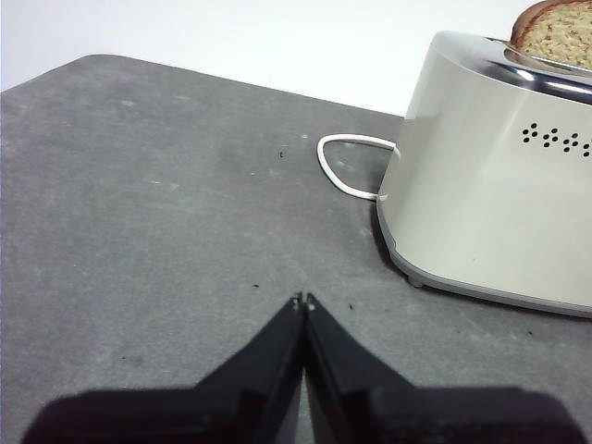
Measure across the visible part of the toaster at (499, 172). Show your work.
Actual size ≈ 18.1 cm
Edges: (476, 296), (523, 53)
Size in the image = √((523 − 476)² + (296 − 53)²) = 248 px
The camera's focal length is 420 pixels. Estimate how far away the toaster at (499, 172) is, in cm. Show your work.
Distance = focal length × actual size ÷ size in the image = 420 × 18.1 ÷ 248 = 30.7 cm
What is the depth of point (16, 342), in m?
0.24
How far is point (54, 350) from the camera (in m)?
0.24
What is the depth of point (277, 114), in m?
0.63
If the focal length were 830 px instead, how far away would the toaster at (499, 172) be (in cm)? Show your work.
Distance = focal length × actual size ÷ size in the image = 830 × 18.1 ÷ 248 = 60.6 cm
